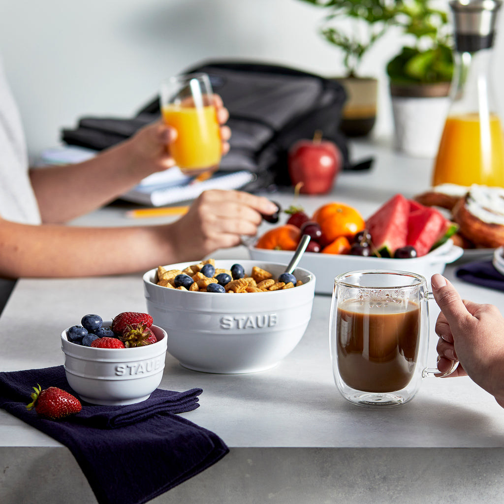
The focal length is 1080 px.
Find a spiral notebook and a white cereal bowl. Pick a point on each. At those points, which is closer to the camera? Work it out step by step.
Spiral notebook: pixel (156, 182), depth ≈ 165.5 cm
White cereal bowl: pixel (232, 321), depth ≈ 98.8 cm
Depths: 98.8 < 165.5
Closer: white cereal bowl
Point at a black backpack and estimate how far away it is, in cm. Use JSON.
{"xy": [251, 118], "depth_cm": 182.5}
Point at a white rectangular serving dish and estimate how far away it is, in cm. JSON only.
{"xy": [359, 263], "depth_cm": 120.9}
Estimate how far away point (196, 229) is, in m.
1.251
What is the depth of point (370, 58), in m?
2.526
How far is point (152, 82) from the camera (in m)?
2.459
